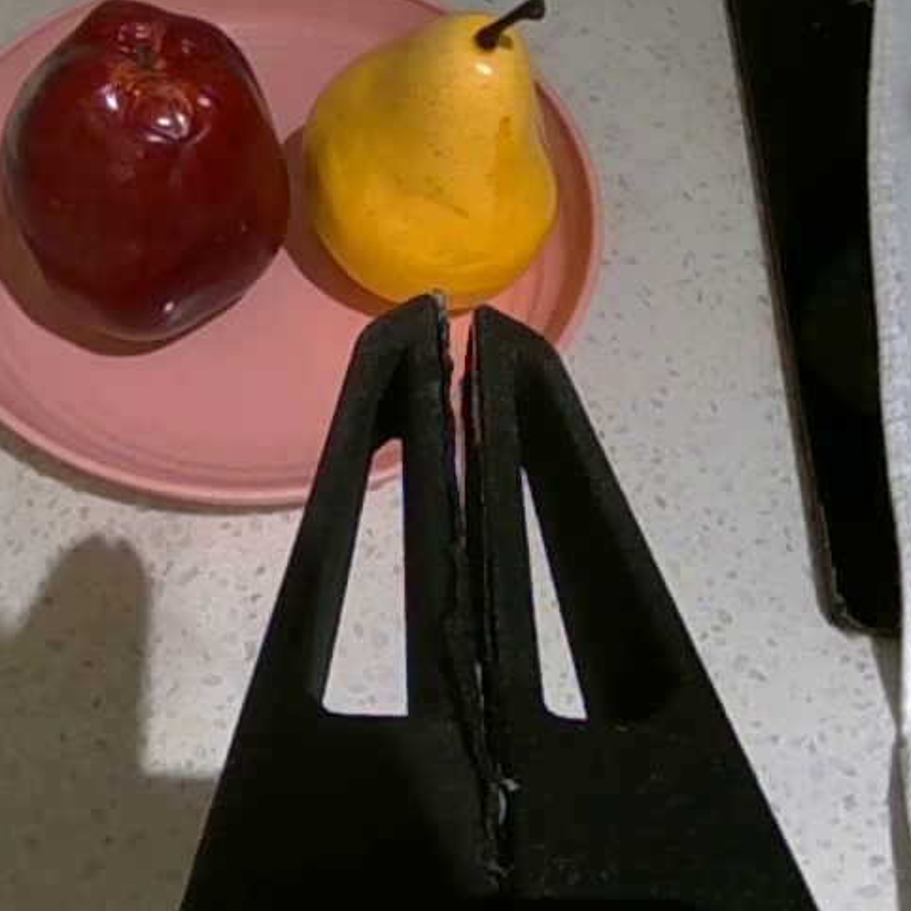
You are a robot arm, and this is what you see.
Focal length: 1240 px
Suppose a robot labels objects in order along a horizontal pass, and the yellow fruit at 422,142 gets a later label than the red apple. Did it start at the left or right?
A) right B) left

B

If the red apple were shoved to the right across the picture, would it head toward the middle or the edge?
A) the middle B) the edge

A

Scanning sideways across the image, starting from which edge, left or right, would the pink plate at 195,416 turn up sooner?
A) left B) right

A

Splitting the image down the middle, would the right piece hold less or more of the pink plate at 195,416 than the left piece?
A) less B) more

A

